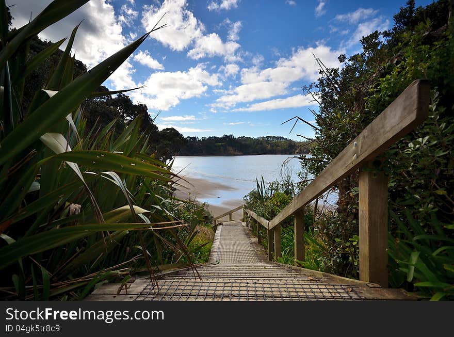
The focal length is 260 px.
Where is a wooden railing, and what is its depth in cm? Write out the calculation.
Location: (368, 183)
Edges: (303, 259), (425, 81)
Size in the image = √((425 − 303)² + (259 − 81)²) = 216 px
True size ≈ 138.9 cm
Depth = focal length × true size ÷ size in the image = 260 × 138.9 ÷ 216 = 167.2 cm
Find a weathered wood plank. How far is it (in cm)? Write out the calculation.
Location: (367, 144)
Edges: (268, 228), (429, 90)
Size in the image = √((429 − 268)² + (228 − 90)²) = 212 px
True size ≈ 131.0 cm
Depth = focal length × true size ÷ size in the image = 260 × 131.0 ÷ 212 = 160.7 cm
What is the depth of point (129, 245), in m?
1.810
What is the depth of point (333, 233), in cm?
196.8
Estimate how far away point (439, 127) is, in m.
1.547
